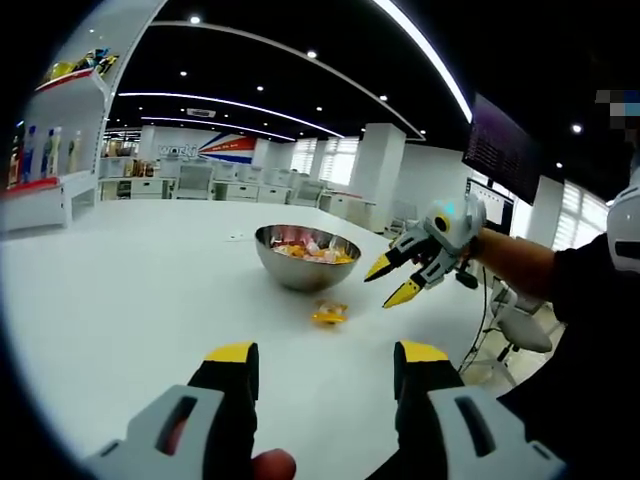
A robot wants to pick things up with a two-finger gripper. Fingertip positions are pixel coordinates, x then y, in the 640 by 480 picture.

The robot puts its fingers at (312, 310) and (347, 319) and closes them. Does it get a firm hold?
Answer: Yes

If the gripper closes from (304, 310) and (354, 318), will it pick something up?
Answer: Yes

